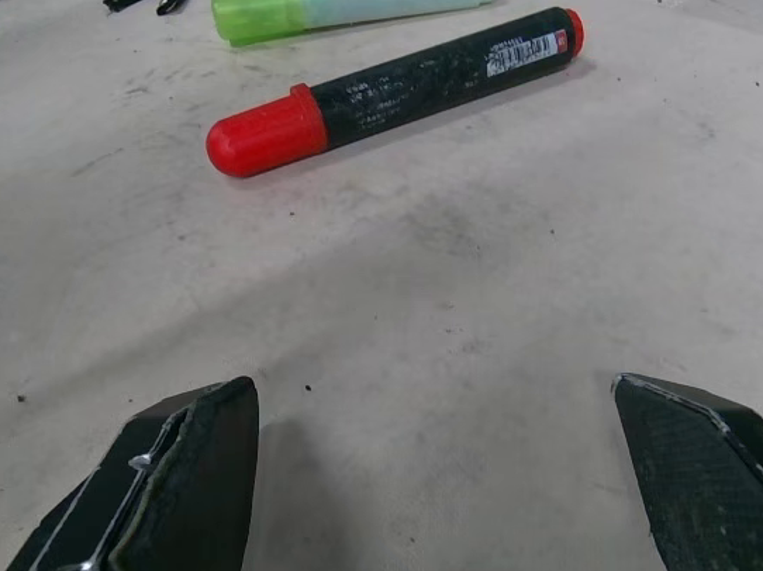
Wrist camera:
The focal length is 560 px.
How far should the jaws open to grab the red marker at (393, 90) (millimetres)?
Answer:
19
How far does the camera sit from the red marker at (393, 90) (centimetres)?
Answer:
16.6
